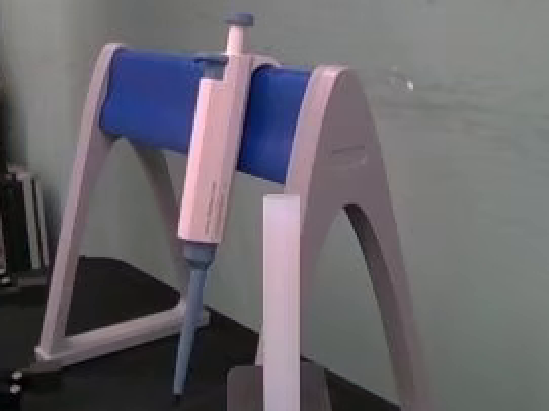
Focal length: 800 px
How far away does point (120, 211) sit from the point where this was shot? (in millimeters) 1569 millimeters
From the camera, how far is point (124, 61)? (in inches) 25.4 inches
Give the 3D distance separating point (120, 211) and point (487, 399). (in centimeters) 86.3 centimeters
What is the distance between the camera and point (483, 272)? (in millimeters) 881 millimeters
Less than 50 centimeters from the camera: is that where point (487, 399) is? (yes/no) No
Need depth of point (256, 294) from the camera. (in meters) 1.218 meters
